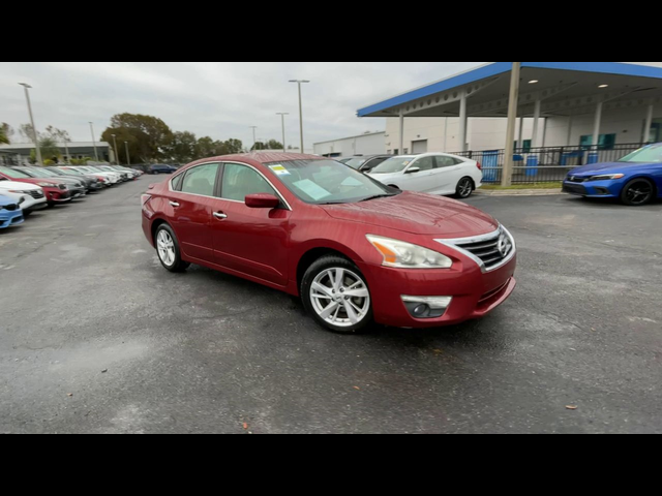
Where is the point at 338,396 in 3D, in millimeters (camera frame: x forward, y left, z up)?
(2434, -50, -951)

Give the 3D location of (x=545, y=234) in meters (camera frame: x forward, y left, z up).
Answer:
(6.70, -3.79, 0.25)

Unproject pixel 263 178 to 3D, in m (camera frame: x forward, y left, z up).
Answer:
(3.87, 0.69, 0.71)

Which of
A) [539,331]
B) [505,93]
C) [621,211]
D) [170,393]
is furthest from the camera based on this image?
[505,93]

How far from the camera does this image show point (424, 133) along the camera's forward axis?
37.6m

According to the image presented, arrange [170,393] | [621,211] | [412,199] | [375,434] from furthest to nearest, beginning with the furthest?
[621,211] > [412,199] > [170,393] > [375,434]

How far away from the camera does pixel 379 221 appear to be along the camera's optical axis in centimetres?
301

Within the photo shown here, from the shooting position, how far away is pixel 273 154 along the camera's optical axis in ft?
14.7

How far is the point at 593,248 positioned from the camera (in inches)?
222

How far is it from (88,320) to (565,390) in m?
4.06

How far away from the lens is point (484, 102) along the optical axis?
81.5ft

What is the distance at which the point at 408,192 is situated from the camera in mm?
4262

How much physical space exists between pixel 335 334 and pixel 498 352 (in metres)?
1.28

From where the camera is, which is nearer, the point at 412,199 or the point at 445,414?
the point at 445,414

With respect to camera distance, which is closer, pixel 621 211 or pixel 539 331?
pixel 539 331

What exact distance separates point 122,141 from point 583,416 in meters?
90.0

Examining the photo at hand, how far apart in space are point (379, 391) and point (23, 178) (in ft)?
54.5

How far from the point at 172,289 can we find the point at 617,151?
18118 millimetres

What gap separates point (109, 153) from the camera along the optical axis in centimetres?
7800

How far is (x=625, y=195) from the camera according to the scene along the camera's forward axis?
8836 millimetres

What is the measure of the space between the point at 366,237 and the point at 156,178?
145 feet

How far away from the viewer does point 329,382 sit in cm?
258

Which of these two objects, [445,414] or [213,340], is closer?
[445,414]
